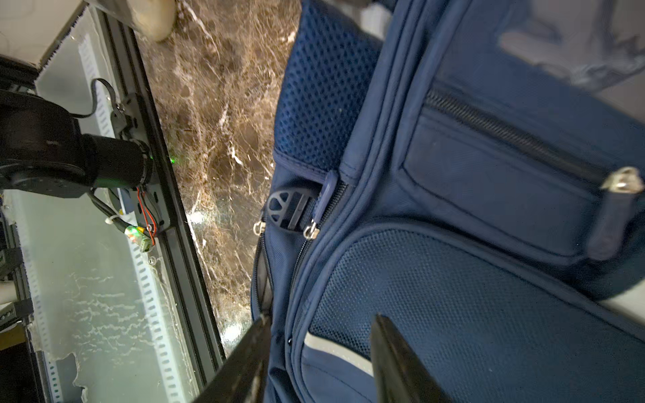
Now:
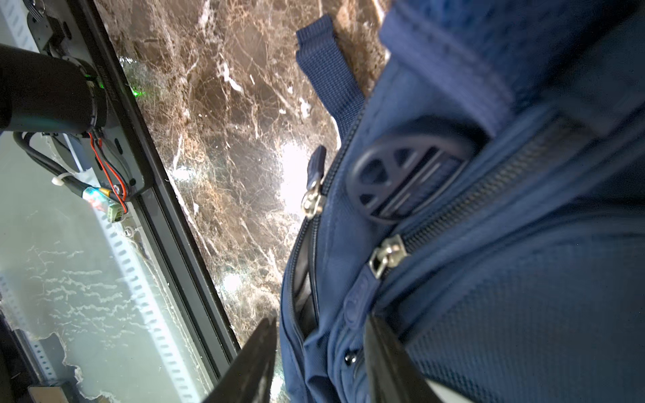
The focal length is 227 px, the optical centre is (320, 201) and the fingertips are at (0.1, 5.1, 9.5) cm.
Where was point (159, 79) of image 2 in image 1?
[190, 153]
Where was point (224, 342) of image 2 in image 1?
[214, 356]
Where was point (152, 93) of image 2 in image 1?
[183, 162]
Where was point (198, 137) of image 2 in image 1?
[211, 192]
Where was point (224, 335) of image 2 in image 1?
[215, 350]
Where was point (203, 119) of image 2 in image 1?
[216, 180]
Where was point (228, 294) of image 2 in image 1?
[221, 312]
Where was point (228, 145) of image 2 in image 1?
[230, 198]
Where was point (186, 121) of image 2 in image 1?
[204, 181]
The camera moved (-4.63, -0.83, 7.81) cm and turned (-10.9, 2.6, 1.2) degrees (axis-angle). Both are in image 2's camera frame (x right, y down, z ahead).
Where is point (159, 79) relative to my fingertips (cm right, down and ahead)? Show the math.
Match in image 1: (190, 153)
Lens distortion: small, but non-square pixels can throw off triangulation
Depth ≈ 20.8 cm
Right of the camera ≈ -14.8 cm
Down from the camera ≈ -10.5 cm
From the fingertips = (right, down, depth) − fingertips = (-14.8, -10.5, 20.8) − (0.1, 5.1, 9.5) = (-14.9, -15.6, 11.3) cm
Between the fingers? no
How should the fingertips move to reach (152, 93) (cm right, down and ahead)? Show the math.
Match in image 1: (183, 162)
Lens distortion: small, but non-square pixels can throw off triangulation
Depth ≈ 21.5 cm
Right of the camera ≈ -16.0 cm
Down from the camera ≈ -9.6 cm
From the fingertips = (right, down, depth) − fingertips = (-16.0, -9.6, 21.5) − (0.1, 5.1, 9.5) = (-16.1, -14.7, 12.0) cm
Between the fingers? no
